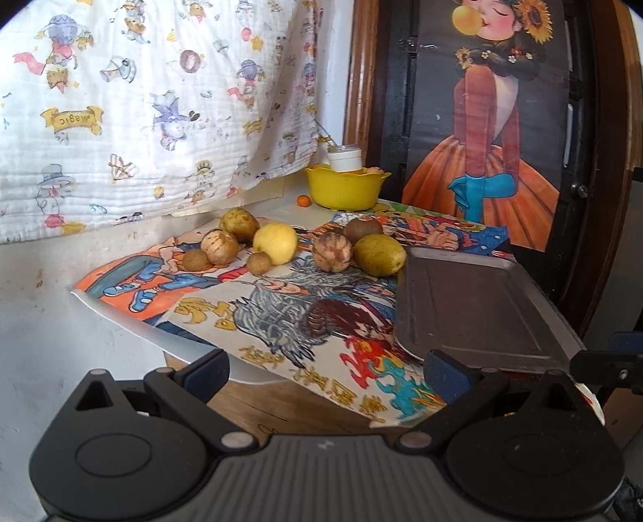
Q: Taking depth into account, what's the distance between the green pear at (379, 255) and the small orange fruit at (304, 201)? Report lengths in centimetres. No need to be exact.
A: 43 centimetres
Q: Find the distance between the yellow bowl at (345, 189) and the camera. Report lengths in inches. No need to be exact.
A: 27 inches
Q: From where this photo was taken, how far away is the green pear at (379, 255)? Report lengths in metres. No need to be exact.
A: 0.36 metres
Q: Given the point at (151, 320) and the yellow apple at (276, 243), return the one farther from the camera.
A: the yellow apple at (276, 243)
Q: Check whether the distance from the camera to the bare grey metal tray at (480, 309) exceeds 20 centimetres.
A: yes
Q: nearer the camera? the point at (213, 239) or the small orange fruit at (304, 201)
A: the point at (213, 239)
